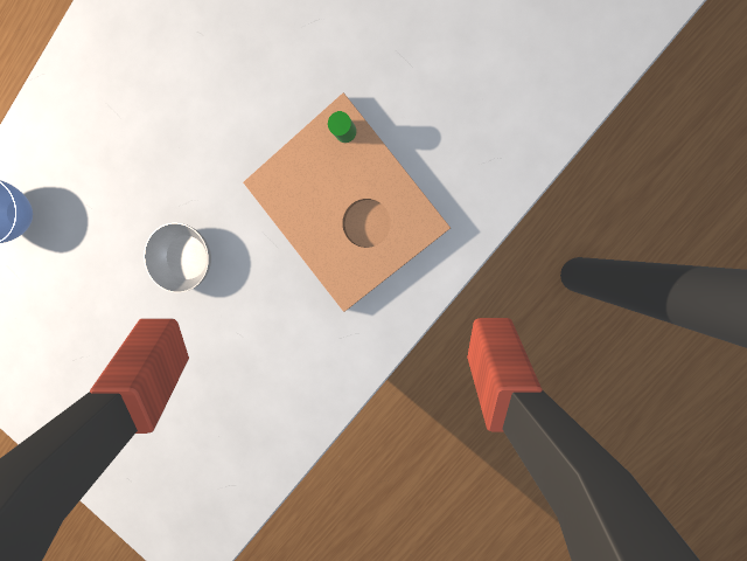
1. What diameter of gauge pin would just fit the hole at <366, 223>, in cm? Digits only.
5
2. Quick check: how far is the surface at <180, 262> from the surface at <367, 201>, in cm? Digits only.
25
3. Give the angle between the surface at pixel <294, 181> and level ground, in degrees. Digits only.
0
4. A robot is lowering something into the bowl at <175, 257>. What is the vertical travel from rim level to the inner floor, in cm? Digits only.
2
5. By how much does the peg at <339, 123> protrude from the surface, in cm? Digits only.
3
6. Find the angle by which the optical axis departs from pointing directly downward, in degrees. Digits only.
9
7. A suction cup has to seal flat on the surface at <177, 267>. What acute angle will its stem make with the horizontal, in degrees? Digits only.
89
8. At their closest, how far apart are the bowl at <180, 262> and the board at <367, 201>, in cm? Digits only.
8
